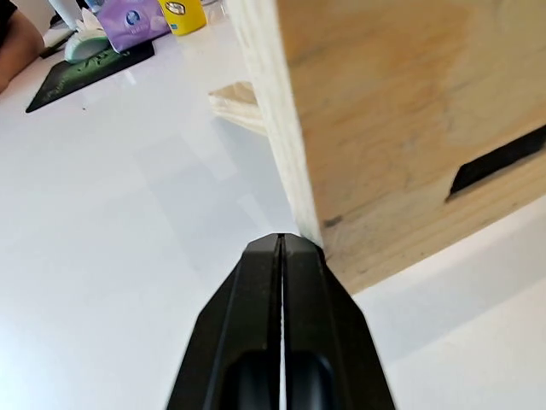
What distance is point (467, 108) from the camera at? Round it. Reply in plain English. I'd say 3 inches.
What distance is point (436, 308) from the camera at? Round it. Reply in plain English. I'd say 5 inches.
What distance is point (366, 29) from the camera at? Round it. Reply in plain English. I'd say 2 inches.
